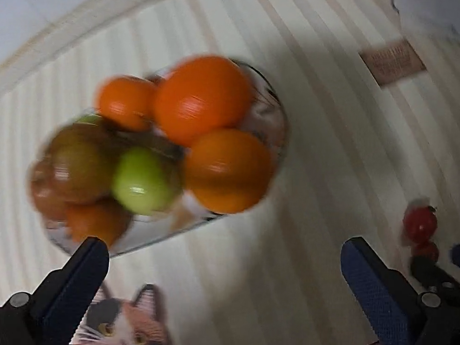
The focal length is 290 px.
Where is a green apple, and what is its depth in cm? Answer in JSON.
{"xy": [144, 182], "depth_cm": 21.8}
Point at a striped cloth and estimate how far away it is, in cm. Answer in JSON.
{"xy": [337, 142], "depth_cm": 25.0}
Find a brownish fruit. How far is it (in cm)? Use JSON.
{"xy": [77, 166], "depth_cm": 18.5}
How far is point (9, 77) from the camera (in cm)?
35.4
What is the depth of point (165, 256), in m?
0.253
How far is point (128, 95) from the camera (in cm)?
22.9
